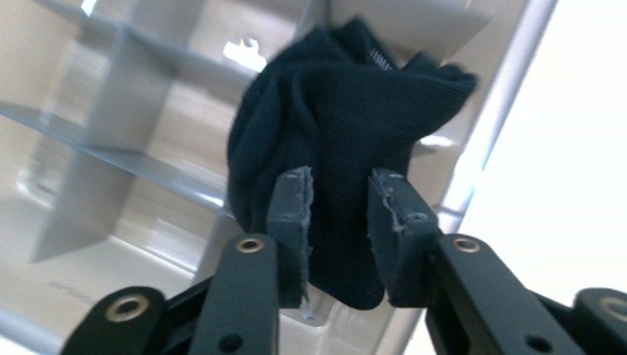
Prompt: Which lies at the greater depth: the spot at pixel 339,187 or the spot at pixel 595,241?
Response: the spot at pixel 595,241

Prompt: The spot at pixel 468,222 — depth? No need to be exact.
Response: 7 inches

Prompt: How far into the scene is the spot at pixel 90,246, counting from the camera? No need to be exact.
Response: 7 inches

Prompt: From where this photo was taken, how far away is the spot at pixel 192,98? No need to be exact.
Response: 8 inches

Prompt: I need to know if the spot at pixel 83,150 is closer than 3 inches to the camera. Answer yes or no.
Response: no

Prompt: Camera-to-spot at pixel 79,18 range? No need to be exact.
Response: 8 inches

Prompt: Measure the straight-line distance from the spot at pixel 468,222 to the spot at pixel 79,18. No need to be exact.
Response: 10 inches

